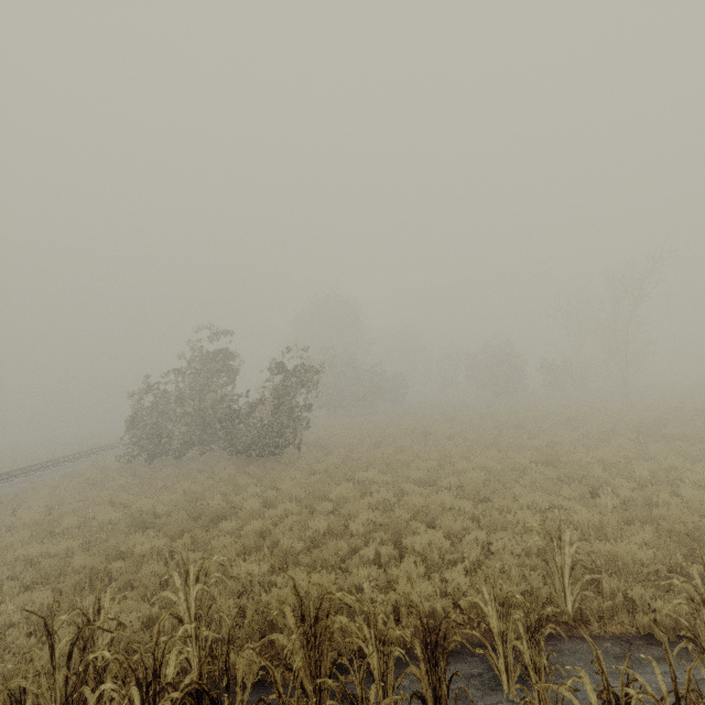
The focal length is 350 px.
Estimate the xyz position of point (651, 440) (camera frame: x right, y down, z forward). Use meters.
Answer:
(11.44, 3.35, 13.48)

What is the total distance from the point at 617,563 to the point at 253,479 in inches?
455

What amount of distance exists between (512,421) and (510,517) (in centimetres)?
1563

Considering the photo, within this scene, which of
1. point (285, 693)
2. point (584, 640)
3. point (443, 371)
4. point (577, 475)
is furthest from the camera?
point (443, 371)

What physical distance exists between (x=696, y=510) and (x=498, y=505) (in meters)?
3.80

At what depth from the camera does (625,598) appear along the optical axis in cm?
512

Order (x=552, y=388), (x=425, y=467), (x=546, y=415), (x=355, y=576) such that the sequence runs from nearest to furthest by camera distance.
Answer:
(x=355, y=576)
(x=425, y=467)
(x=546, y=415)
(x=552, y=388)

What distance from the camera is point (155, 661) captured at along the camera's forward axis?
9.71ft

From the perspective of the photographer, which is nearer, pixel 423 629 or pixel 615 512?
pixel 423 629

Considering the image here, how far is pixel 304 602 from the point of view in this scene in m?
5.29

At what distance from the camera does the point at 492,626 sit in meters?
4.09

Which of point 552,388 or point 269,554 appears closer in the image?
point 269,554

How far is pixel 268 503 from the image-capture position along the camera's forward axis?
34.6 ft

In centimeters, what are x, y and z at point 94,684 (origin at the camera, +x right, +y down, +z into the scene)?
(-252, 324, 344)

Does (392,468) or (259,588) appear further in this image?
(392,468)

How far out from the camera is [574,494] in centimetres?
870

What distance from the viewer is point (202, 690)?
2723mm

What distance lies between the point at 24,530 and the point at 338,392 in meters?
28.5

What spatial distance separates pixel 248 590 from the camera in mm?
6238

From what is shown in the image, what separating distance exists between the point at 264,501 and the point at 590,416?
56.0 ft

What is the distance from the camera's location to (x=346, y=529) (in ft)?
26.6

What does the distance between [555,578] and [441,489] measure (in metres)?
5.44

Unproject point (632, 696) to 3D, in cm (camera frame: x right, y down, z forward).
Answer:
(200, 246, 252)
